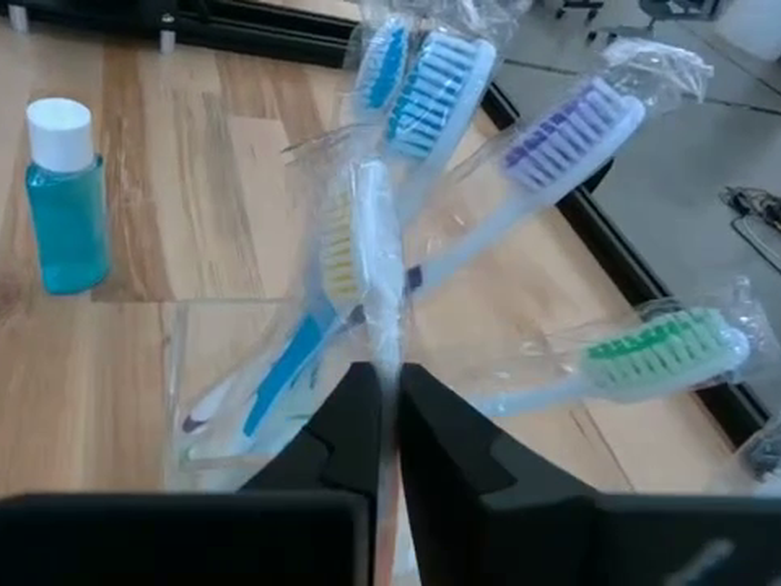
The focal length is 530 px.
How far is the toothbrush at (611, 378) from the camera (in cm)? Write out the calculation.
Real span ≈ 1.3 cm
Edge pixels: (599, 344), (620, 400)
Apparent span = √((620 - 599)² + (400 - 344)²) = 60 px
Depth = focal length × real span / apparent span = 530 × 1.3 / 60 = 11.5 cm
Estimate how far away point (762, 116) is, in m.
4.121
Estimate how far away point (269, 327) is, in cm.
27.6
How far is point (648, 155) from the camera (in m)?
3.001
